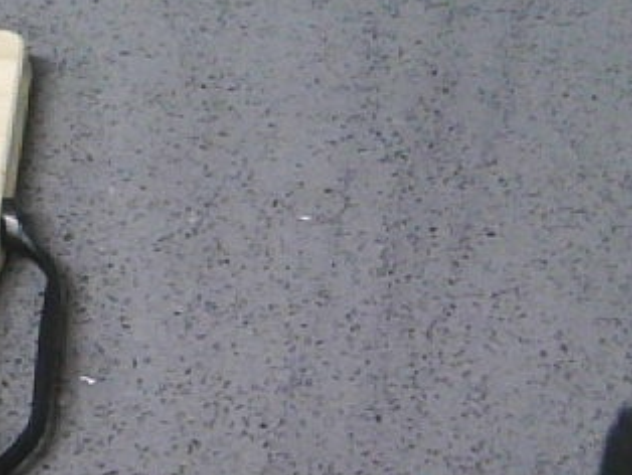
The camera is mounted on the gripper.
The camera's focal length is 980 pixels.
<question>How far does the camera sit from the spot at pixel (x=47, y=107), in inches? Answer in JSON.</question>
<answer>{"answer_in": 14.8}</answer>
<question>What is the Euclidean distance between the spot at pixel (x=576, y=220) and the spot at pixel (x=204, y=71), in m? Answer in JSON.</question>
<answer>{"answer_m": 0.155}</answer>
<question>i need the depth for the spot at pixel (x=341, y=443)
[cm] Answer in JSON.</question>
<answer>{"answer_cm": 29.7}</answer>
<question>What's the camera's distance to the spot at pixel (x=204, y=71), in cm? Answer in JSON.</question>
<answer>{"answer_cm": 39.1}</answer>
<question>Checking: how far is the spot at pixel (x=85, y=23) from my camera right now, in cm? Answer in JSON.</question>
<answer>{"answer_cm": 40.6}</answer>
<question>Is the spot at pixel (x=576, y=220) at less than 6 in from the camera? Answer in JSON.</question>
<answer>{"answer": false}</answer>
